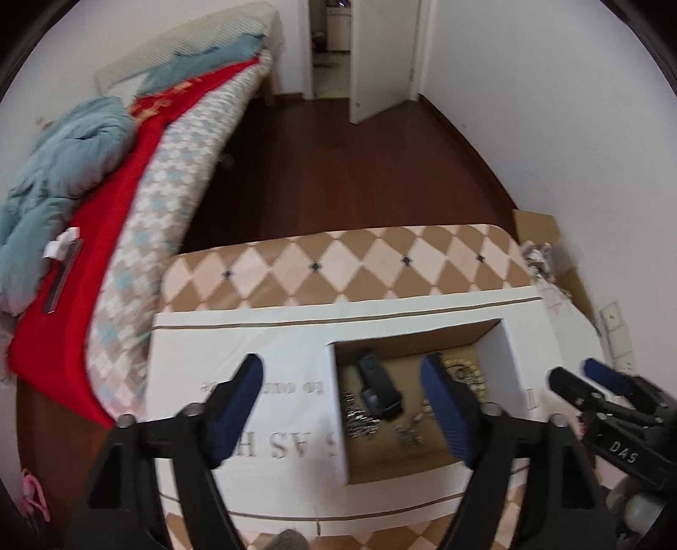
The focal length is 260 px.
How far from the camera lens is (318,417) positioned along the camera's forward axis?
0.809 feet

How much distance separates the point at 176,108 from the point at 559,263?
1479 mm

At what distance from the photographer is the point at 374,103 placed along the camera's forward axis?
56.44 inches

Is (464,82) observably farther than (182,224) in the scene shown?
Yes

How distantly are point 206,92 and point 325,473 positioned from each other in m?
1.19

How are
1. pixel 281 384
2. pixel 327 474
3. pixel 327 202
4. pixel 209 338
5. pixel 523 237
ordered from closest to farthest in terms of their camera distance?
1. pixel 327 474
2. pixel 281 384
3. pixel 209 338
4. pixel 523 237
5. pixel 327 202

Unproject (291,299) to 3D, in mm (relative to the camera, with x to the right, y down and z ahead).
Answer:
(-60, 15, 315)

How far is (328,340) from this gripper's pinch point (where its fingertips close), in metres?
0.16

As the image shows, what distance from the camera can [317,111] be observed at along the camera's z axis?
5.063 ft

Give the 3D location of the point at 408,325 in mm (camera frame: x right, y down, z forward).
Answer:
(81, 46, 298)

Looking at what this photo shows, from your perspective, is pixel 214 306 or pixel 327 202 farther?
pixel 327 202

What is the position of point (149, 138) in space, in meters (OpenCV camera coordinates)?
(-0.508, -0.394, 0.465)

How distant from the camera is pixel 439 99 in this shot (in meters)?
1.43

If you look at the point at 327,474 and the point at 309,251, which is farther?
the point at 309,251

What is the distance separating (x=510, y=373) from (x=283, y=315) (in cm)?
26.2

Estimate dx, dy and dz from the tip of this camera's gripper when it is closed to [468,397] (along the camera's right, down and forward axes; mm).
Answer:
(46, 5, -51)

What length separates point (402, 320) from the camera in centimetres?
30.1

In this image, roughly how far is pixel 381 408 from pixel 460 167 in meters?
1.42

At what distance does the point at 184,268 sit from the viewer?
0.34 meters

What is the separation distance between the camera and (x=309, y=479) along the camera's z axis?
0.21 m

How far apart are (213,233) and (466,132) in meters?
1.50

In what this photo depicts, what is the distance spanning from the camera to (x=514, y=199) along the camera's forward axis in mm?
976

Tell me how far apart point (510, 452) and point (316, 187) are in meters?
1.16

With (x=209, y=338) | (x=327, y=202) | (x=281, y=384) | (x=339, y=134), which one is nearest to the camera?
(x=281, y=384)

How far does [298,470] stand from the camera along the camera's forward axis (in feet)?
0.71

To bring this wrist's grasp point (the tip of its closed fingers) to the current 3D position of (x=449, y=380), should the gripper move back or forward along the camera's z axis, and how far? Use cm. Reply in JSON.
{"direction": "back", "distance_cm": 3.9}

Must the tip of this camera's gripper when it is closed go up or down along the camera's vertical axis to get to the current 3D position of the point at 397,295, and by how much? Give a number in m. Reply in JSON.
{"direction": "up", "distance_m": 0.025}
